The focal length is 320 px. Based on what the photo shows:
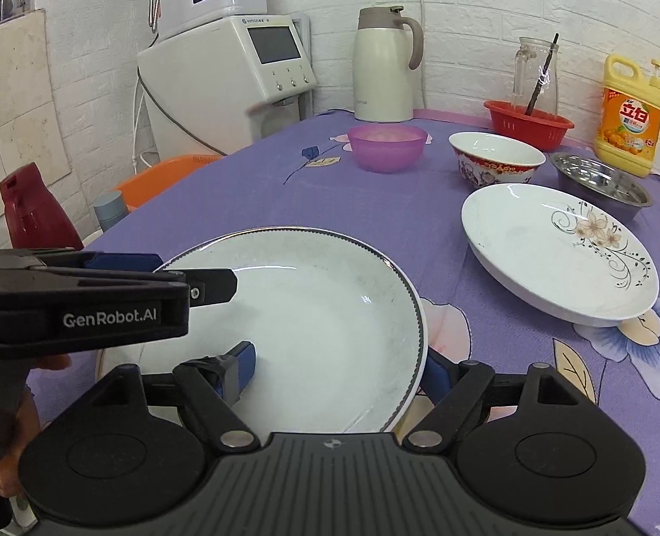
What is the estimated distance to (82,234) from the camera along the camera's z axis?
742mm

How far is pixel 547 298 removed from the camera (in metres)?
0.15

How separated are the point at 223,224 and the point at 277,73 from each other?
0.49m

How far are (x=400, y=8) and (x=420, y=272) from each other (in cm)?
57.5

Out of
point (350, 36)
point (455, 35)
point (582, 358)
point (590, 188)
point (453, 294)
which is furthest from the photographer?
point (350, 36)

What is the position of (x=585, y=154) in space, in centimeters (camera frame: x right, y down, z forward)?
(50.3, -22.4, 45.3)

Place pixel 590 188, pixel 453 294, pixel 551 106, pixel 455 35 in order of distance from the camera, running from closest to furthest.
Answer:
pixel 453 294, pixel 590 188, pixel 551 106, pixel 455 35

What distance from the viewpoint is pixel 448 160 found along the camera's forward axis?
406mm

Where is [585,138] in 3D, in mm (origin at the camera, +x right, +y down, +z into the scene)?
(579, -294, 511)

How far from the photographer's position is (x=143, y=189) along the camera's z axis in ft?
2.31

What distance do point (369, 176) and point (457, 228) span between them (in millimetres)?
140

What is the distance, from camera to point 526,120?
0.42 metres

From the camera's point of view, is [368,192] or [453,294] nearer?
[453,294]

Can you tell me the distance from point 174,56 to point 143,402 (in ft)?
2.78

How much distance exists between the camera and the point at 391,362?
0.13 meters

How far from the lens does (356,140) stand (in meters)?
0.36

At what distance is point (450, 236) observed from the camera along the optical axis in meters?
0.26

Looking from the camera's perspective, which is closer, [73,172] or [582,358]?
[582,358]

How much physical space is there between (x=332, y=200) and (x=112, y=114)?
86.2 centimetres

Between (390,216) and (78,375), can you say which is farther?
(390,216)

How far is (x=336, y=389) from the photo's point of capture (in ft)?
0.44

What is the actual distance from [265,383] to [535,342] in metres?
0.16

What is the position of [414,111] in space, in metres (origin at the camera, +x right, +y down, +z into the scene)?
(0.197, -0.367, 0.670)
